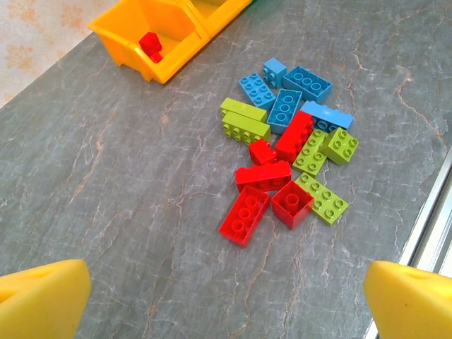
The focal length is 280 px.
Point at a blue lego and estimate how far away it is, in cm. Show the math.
Pixel: (316, 88)
Endpoints: (286, 74), (327, 96)
Size in the image = √((327 − 286)² + (96 − 74)²) = 47 px
Real size ≈ 6.9 cm
Distance from the camera = focal length × real size ÷ size in the image = 280 × 6.9 ÷ 47 = 41.1 cm
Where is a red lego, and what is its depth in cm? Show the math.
Pixel: (241, 222)
Endpoints: (232, 208), (259, 222)
Size in the image = √((259 − 232)² + (222 − 208)²) = 30 px
Real size ≈ 3.4 cm
Distance from the camera = focal length × real size ÷ size in the image = 280 × 3.4 ÷ 30 = 31.7 cm
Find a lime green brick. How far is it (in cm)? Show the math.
Pixel: (328, 206)
Endpoints: (296, 180), (340, 215)
Size in the image = √((340 − 296)² + (215 − 180)²) = 56 px
Real size ≈ 6.2 cm
Distance from the camera = focal length × real size ÷ size in the image = 280 × 6.2 ÷ 56 = 31.0 cm
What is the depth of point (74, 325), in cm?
8.7
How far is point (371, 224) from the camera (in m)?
0.30
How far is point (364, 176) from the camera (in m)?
0.33
